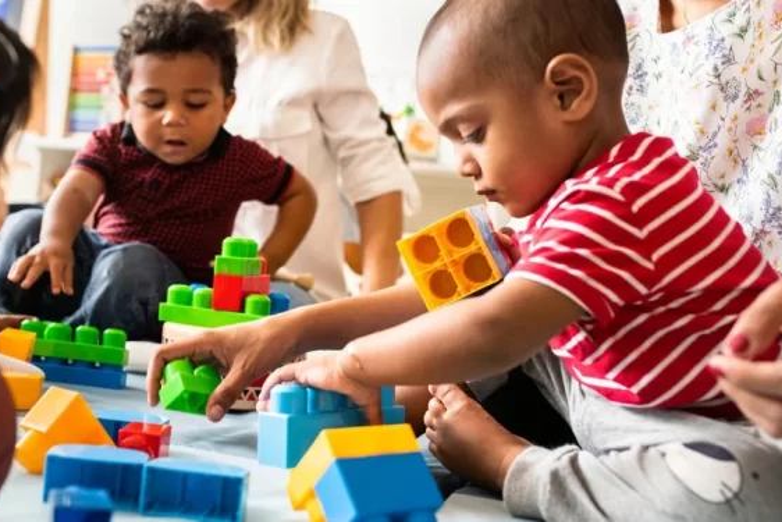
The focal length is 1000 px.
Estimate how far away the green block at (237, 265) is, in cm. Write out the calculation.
Opposite edges: (213, 264), (262, 267)
Real size ≈ 6.9 cm
Size in pixels = √((262 - 213)² + (267 - 264)²) = 49 px
Distance from the camera = focal length · real size / size in pixels = 1000 · 6.9 / 49 = 140.8 cm
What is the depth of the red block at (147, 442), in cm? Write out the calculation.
Opposite edges: (117, 439), (169, 439)
Real size ≈ 5.0 cm
Size in pixels = 169 - 117 = 52 px
Distance from the camera = focal length · real size / size in pixels = 1000 · 5.0 / 52 = 96.2 cm
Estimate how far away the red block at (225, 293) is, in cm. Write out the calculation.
Opposite edges: (227, 274), (227, 311)
Real size ≈ 5.1 cm
Size in pixels = 311 - 274 = 37 px
Distance from the camera = focal length · real size / size in pixels = 1000 · 5.1 / 37 = 137.8 cm
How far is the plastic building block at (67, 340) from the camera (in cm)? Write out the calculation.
Opposite edges: (20, 328), (127, 341)
Real size ≈ 15.6 cm
Size in pixels = √((127 - 20)² + (341 - 328)²) = 108 px
Distance from the camera = focal length · real size / size in pixels = 1000 · 15.6 / 108 = 144.4 cm
